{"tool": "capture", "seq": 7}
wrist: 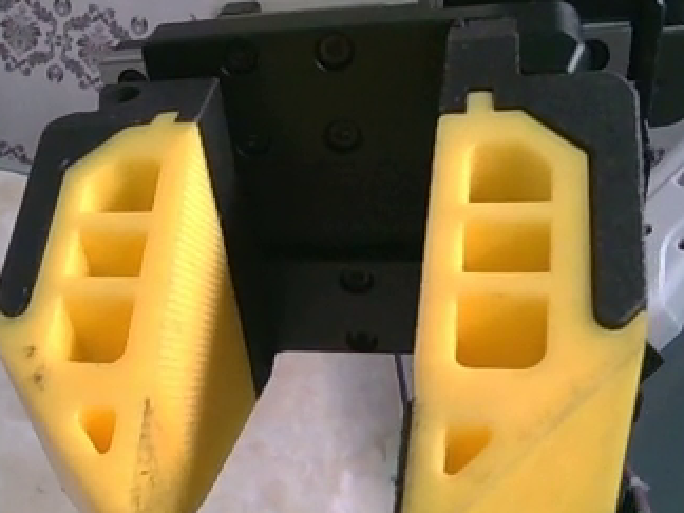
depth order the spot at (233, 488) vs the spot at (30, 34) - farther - the spot at (30, 34)
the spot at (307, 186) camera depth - 15.3 centimetres
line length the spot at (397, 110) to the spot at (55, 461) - 7.9 centimetres
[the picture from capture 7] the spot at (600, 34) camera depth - 13.9 centimetres
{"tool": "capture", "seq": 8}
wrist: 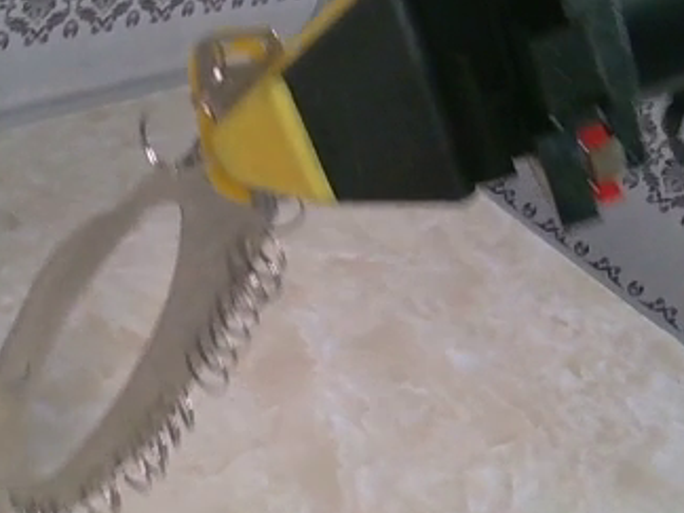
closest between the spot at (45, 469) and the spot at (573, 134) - the spot at (573, 134)
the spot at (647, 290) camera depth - 75.5 centimetres
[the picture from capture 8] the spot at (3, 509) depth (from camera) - 36.1 centimetres
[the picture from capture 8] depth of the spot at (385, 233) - 63.0 centimetres
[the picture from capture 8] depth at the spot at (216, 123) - 22.7 centimetres
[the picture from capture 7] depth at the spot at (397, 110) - 14.2 centimetres
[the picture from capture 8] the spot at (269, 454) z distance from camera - 43.9 centimetres
